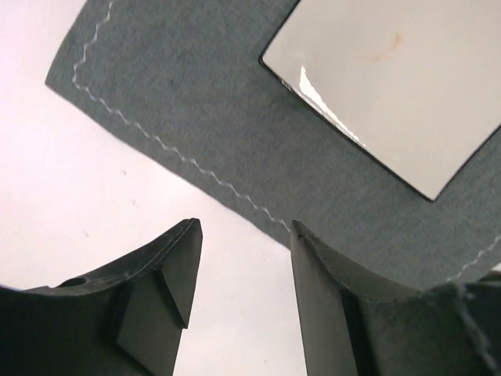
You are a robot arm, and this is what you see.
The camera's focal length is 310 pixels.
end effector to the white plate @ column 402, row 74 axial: 0.176m
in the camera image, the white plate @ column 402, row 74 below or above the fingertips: above
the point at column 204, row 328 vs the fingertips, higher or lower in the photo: lower
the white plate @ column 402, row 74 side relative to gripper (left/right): right
